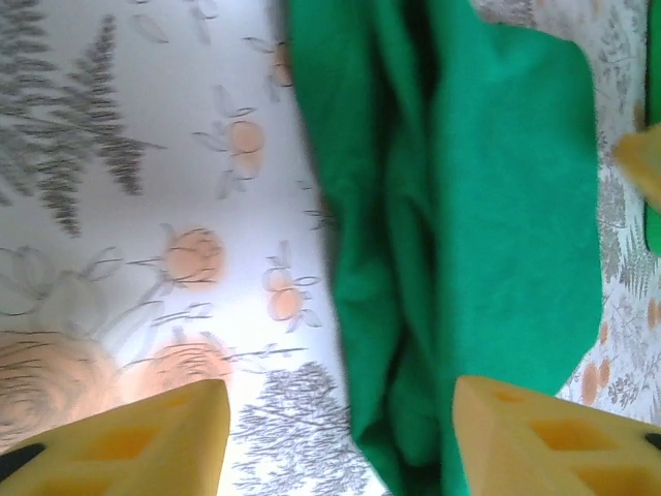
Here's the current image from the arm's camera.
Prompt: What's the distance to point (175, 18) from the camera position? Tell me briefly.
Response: It's 4.8 inches away.

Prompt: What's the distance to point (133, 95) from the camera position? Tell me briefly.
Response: It's 4.5 inches away.

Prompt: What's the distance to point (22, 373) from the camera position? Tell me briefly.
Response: It's 3.9 inches away.

